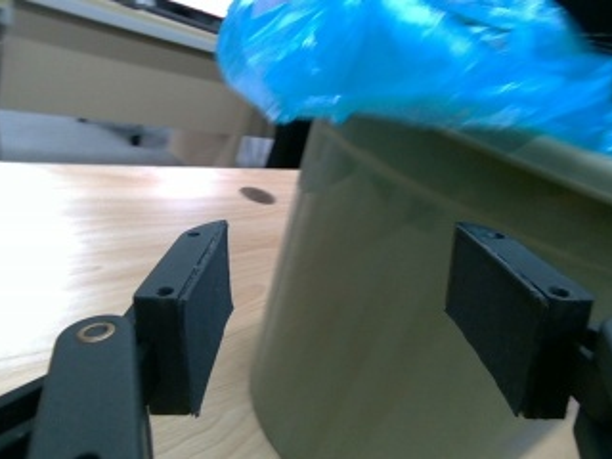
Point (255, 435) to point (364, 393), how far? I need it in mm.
87 millimeters
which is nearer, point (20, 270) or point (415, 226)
point (415, 226)
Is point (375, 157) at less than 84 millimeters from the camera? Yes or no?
no
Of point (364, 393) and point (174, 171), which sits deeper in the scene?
point (174, 171)
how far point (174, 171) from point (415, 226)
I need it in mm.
438 millimeters
